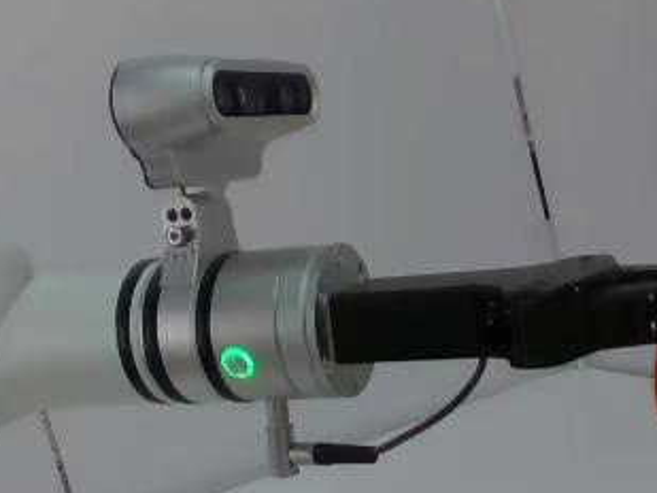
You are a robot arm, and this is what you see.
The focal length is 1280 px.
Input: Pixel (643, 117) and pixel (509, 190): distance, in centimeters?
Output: 15.6 centimeters
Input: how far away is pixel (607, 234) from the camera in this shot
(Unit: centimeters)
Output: 92.8 centimeters
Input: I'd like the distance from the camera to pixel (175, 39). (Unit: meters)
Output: 0.896 meters
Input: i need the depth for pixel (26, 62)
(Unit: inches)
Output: 34.1 inches
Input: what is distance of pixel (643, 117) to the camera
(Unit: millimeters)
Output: 847 millimeters
